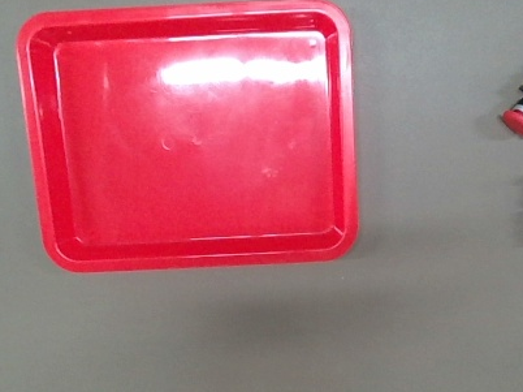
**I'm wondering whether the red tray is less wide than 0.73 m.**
yes

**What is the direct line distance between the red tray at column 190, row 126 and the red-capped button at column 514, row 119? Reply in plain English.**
Measured point to point, the red tray at column 190, row 126 and the red-capped button at column 514, row 119 are 0.335 m apart.

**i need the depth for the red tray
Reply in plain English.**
The camera sees the red tray at a depth of 0.533 m.

